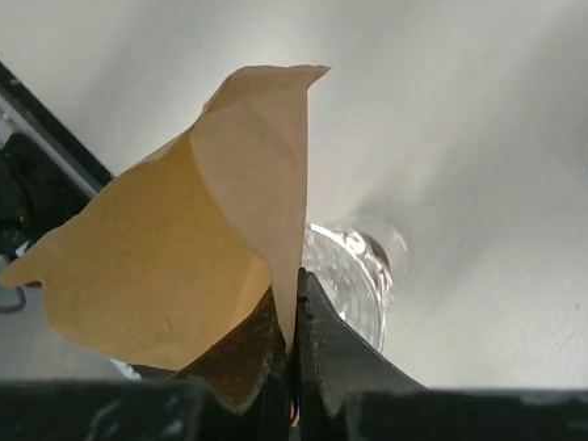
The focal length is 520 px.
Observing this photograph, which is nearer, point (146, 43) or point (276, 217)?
point (276, 217)

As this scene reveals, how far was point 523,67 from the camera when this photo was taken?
1.371 ft

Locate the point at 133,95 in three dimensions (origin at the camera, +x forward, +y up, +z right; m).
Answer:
(0.544, 0.132, -0.170)

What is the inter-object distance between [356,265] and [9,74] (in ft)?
1.743

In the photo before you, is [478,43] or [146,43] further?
[146,43]

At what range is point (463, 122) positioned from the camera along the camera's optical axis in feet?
1.433

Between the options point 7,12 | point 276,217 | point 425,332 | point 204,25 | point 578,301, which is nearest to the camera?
point 276,217

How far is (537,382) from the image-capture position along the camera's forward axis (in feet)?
1.412

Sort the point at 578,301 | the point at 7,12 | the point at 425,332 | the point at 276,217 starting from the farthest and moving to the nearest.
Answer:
the point at 7,12 → the point at 425,332 → the point at 578,301 → the point at 276,217

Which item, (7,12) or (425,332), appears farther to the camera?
(7,12)

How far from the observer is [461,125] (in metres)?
0.437

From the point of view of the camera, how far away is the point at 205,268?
129 mm

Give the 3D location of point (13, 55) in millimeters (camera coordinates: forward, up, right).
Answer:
(595, 190, -324)

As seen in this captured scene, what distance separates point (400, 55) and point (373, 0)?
57 millimetres

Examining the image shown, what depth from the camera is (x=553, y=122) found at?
0.413 meters

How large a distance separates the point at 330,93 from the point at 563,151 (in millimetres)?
207

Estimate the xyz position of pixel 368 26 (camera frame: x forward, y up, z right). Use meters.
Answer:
(0.458, 0.175, 0.067)

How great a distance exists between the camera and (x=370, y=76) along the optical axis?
460 mm

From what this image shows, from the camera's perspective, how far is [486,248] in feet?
1.436

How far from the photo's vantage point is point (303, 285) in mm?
126

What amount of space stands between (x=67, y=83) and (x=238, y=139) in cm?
52.5

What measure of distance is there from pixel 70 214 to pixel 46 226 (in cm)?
3.3

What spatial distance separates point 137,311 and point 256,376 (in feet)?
0.218
